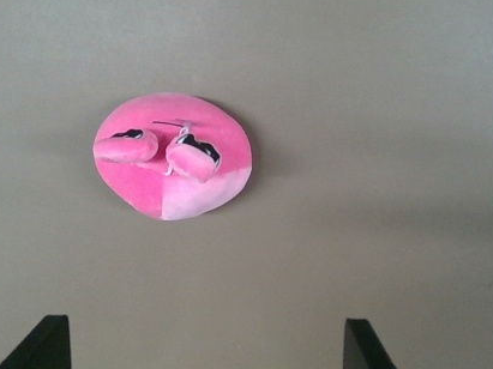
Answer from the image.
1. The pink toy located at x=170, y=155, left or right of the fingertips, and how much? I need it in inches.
left by 2.0 inches
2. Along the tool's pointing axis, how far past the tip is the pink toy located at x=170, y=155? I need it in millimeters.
283 millimeters
